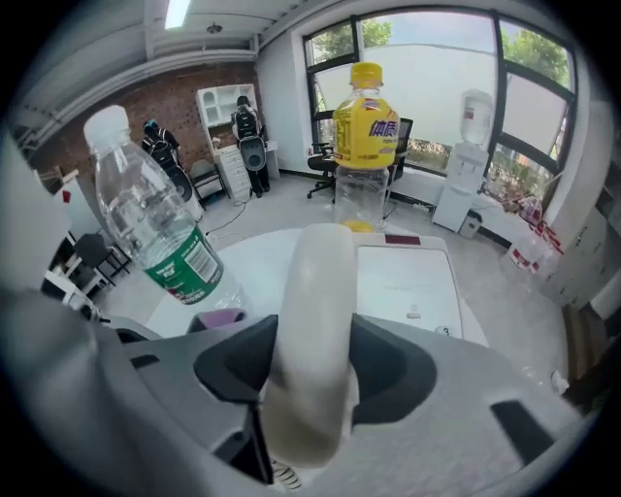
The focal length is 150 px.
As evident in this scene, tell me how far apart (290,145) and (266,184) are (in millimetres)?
980

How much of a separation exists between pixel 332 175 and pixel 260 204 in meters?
1.11

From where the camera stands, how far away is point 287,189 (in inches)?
90.80

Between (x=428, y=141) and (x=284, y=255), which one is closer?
(x=284, y=255)

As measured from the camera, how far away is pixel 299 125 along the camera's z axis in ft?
6.87

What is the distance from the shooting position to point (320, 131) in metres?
2.29

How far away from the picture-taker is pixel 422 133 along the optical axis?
130.4cm

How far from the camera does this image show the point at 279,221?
1.62 meters

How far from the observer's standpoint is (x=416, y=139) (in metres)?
1.40

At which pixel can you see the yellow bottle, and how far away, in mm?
[365,127], 100 mm

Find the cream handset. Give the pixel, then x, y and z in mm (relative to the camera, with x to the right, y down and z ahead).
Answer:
[319, 282], at (5, 26, 98)

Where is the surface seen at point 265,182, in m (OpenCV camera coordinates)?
(-0.800, -1.074, 2.313)

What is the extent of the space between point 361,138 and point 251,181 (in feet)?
8.21

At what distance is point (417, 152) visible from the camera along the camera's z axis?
1.50 m

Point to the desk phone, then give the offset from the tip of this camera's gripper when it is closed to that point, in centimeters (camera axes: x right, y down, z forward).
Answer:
(412, 286), offset (9.4, -1.7, 0.2)

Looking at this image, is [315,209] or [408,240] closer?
[408,240]

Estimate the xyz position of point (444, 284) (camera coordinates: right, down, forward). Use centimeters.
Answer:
(12.1, 3.7, 10.3)

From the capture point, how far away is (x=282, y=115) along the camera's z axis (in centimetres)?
214.8

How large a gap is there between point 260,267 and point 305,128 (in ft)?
9.34

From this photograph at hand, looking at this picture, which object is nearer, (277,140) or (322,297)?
(322,297)
